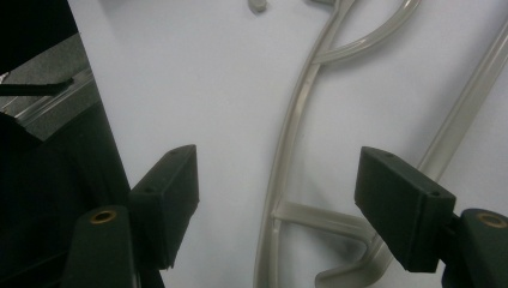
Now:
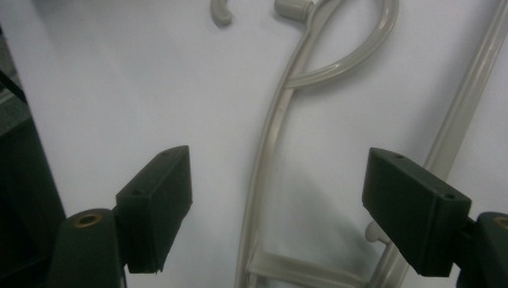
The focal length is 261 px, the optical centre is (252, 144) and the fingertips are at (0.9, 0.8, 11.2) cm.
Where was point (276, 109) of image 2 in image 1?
[303, 82]
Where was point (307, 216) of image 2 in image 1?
[324, 182]
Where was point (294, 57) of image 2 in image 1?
[321, 35]
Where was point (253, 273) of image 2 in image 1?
[278, 217]
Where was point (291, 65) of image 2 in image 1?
[319, 43]
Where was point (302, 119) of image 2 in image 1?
[328, 91]
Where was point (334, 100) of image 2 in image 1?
[359, 73]
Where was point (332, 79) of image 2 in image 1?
[358, 54]
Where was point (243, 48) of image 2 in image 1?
[276, 31]
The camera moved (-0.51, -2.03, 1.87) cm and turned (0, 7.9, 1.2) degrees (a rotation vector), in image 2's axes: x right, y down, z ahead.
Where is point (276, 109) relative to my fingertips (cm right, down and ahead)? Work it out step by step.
Match in image 1: (303, 82)
Lens distortion: small
Corrected for the turn = (303, 82) rotated by (0, -7.9, -1.2) degrees = (265, 82)
Parallax in y = 82 - 109 = -27 px
Pixels from centre = 82 - 144 = -62 px
Depth = (focal length * move down - pixels from centre * move ahead) / parallax = (261 * (-2.03) - (-62) * 1.87) / (-27) = (-529.83 - (-115.94)) / (-27) = -413.89 / (-27) = 15.3 cm
Right of the camera = (x - centre x) * depth / focal length = (276 - 252) * 15.3 / 261 = 1.4 cm
Down from the camera = (y - centre y) * depth / focal length = (109 - 144) * 15.3 / 261 = -2.1 cm
Offset = (right, down, depth) - fingertips = (1.4, -2.1, 15.3) - (0.9, 0.8, 11.2) = (0.5, -2.9, 4.1) cm
Between the fingers? no
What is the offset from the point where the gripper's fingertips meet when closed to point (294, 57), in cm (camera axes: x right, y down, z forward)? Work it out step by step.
Match in image 1: (321, 35)
Lens distortion: small
Corrected for the turn = (321, 35) rotated by (0, -7.9, -1.2) degrees = (281, 37)
Parallax in y = 37 - 57 = -20 px
Pixels from centre = 37 - 144 = -107 px
Depth = (focal length * move down - pixels from centre * move ahead) / parallax = (261 * (-2.03) - (-107) * 1.87) / (-20) = (-529.83 - (-200.09)) / (-20) = -329.74 / (-20) = 16.5 cm
Right of the camera = (x - centre x) * depth / focal length = (294 - 252) * 16.5 / 261 = 2.7 cm
Down from the camera = (y - centre y) * depth / focal length = (57 - 144) * 16.5 / 261 = -5.5 cm
Offset = (right, down, depth) - fingertips = (2.7, -5.5, 16.5) - (0.9, 0.8, 11.2) = (1.8, -6.3, 5.3) cm
Between the fingers? no
